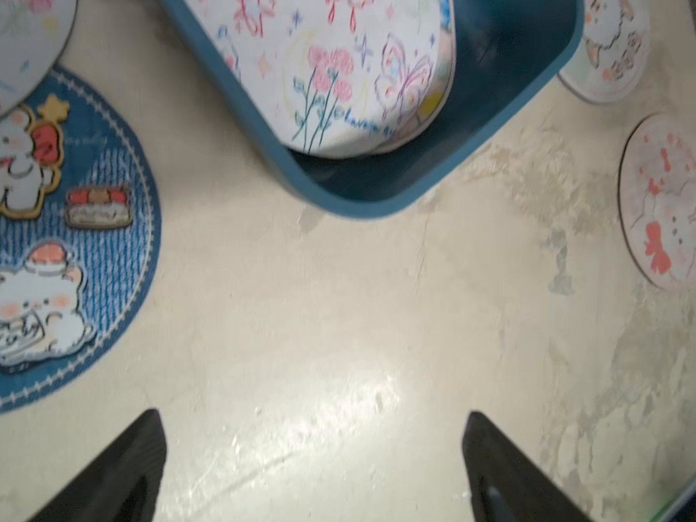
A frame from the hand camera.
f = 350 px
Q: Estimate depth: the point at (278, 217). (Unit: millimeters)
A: Approximately 218 millimetres
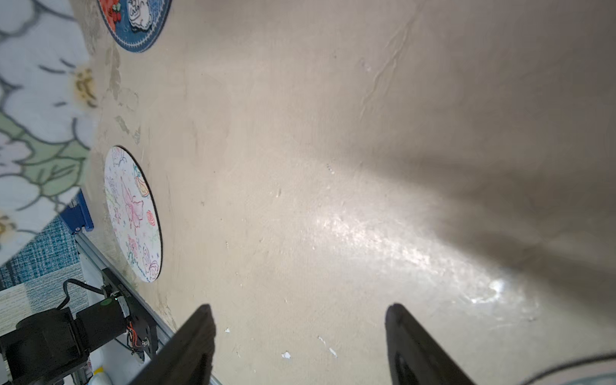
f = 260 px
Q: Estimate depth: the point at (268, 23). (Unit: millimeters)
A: Approximately 149 millimetres
